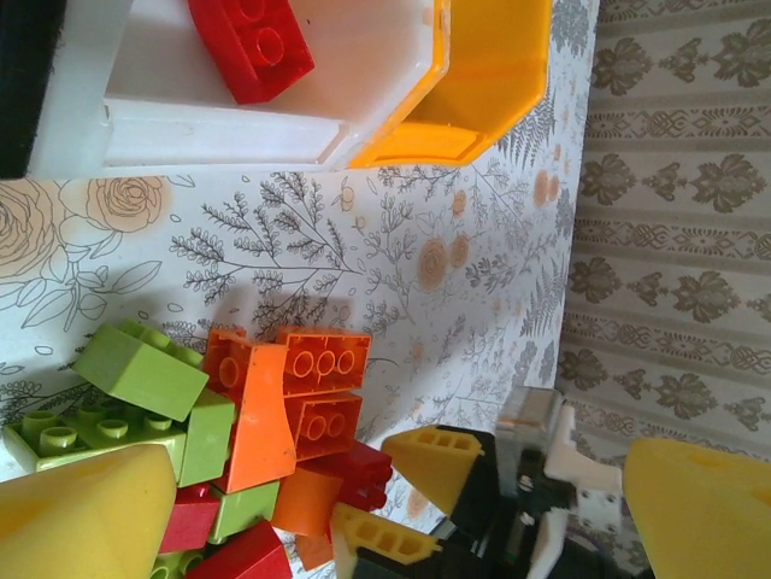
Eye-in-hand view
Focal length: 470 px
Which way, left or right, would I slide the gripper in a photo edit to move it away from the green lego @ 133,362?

right

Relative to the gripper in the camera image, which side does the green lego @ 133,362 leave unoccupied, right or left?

right

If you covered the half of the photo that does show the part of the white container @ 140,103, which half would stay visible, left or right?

right

